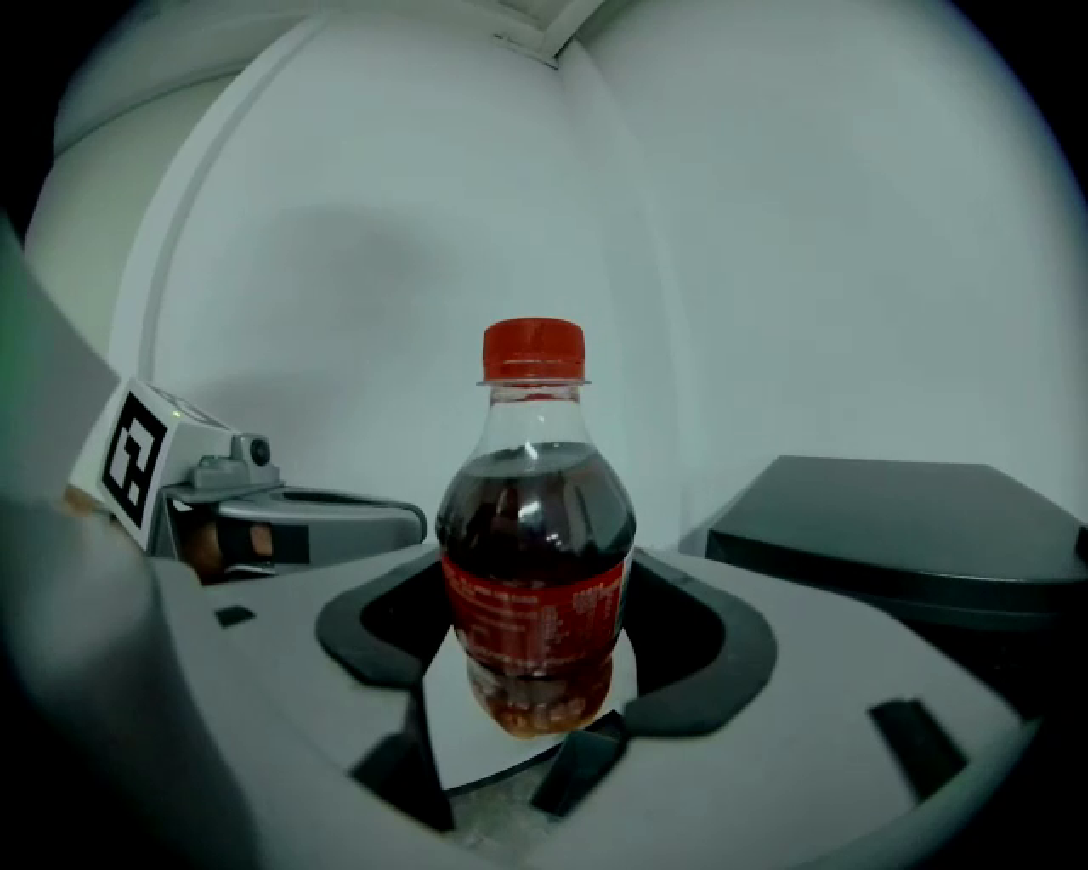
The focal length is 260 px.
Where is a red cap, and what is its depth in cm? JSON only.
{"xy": [527, 349], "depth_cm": 6.2}
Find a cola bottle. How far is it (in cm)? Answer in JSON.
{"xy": [534, 524], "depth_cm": 5.4}
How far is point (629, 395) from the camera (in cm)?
56.5
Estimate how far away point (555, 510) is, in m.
0.055
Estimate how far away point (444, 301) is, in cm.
38.4
